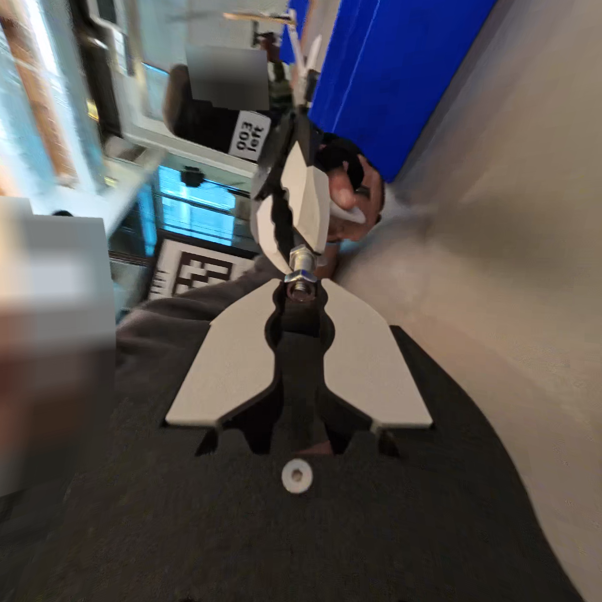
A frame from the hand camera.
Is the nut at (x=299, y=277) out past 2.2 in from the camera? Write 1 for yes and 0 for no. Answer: 1
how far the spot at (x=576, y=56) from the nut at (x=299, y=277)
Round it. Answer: ~9 in
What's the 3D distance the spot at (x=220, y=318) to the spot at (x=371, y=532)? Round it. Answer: Straight line: 3 in.
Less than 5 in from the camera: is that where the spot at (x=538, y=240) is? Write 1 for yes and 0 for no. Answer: 0
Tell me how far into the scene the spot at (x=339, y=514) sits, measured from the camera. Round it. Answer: Around 2 in.
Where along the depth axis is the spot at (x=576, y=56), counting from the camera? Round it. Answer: It's 6 in away.
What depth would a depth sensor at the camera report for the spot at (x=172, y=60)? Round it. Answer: Depth: 139 in.
